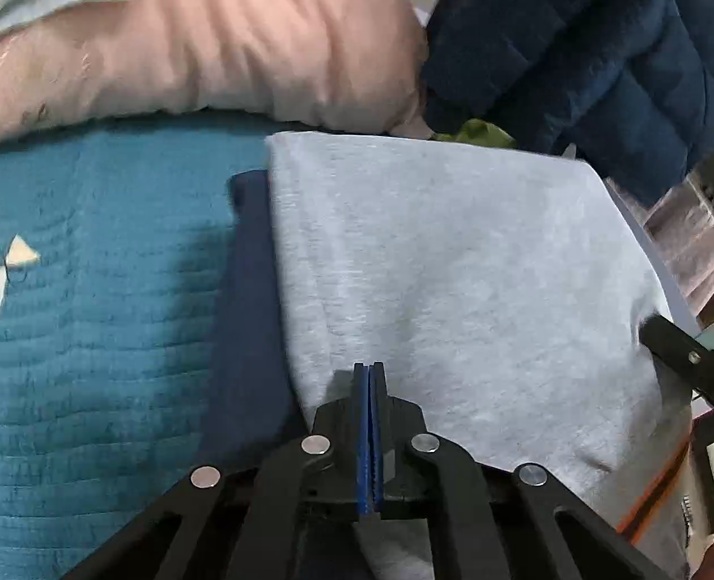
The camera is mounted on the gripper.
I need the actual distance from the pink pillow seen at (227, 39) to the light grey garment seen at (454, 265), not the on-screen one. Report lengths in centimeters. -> The distance is about 26.1 cm.
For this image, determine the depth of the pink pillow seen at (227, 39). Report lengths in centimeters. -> It's roughly 22.0 cm from the lens.
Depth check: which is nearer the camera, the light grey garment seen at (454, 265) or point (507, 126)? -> The light grey garment seen at (454, 265) is nearer the lens.
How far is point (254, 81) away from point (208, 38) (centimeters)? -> 6.4 cm or so.
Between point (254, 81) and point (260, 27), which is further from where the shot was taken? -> Point (254, 81) is more distant.
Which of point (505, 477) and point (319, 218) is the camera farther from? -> That's point (319, 218).
